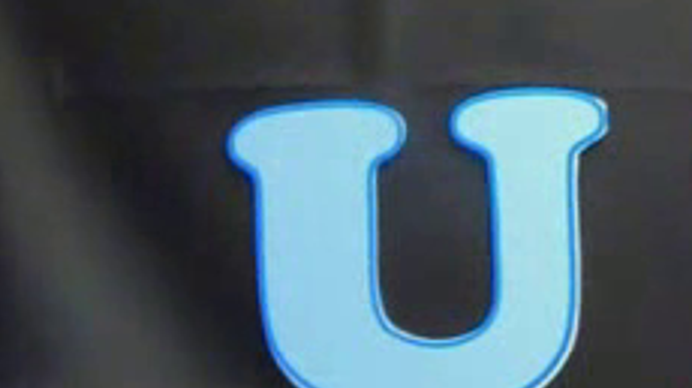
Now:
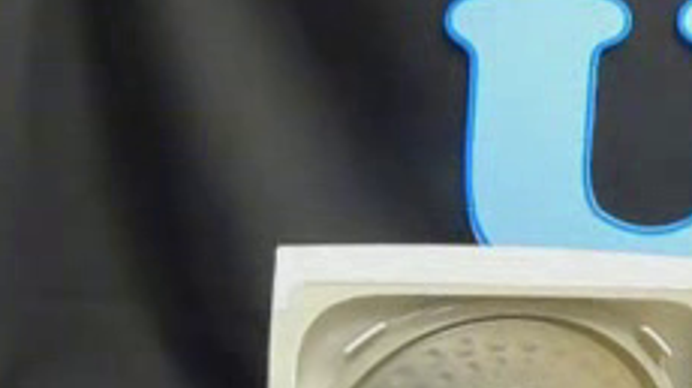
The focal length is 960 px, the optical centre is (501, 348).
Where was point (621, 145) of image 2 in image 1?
[406, 260]
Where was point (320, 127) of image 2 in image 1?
[128, 261]
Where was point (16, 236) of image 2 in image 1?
out of view
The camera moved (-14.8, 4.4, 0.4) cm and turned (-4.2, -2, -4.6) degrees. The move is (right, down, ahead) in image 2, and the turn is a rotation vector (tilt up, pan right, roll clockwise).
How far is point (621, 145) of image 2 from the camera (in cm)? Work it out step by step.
Same point in image 1: (406, 260)
Lens distortion: too large to triangulate
Estimated depth ≈ 80.7 cm
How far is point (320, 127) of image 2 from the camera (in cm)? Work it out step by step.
Same point in image 1: (128, 261)
Lens distortion: too large to triangulate
Estimated depth ≈ 85.7 cm
